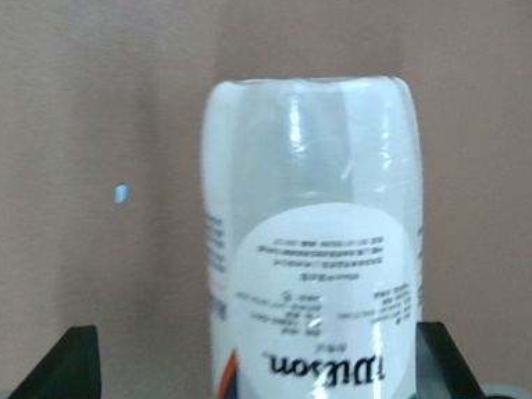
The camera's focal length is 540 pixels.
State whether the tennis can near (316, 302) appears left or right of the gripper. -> Right.
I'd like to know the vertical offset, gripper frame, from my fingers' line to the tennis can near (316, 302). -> Up 0.009 metres.
